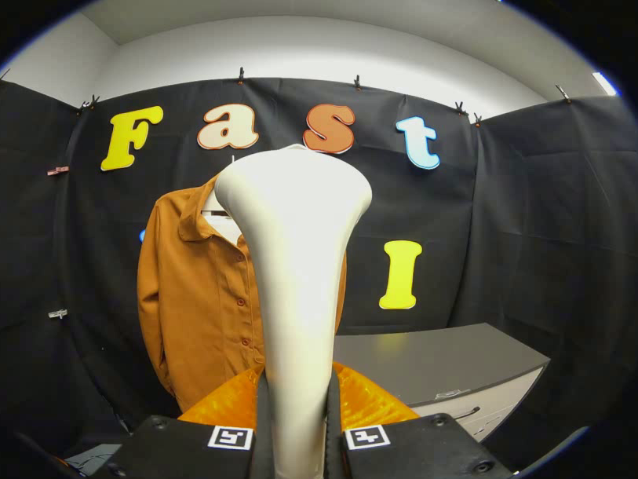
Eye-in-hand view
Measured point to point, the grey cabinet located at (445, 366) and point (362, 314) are 57.5 cm apart.
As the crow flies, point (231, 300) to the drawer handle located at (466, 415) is 57.8 cm.
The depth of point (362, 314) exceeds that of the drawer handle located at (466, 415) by 67.3 cm.
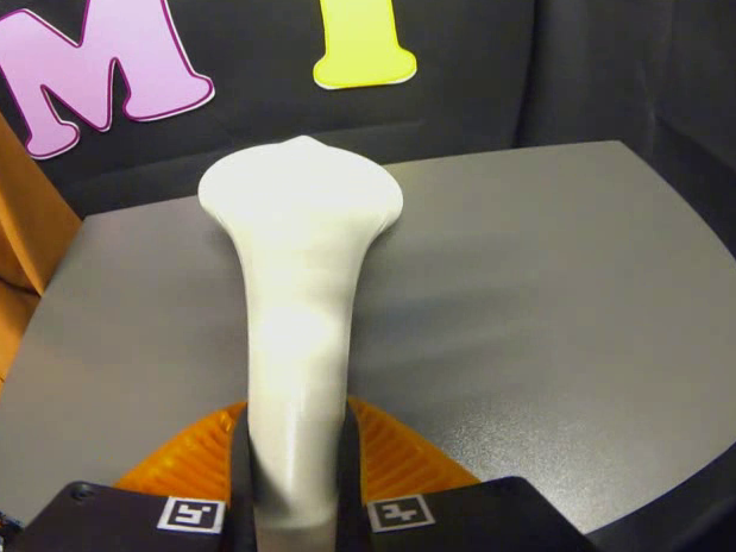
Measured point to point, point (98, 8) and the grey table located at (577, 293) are 68.8 cm apart.
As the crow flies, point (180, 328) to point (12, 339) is 17.1 cm.
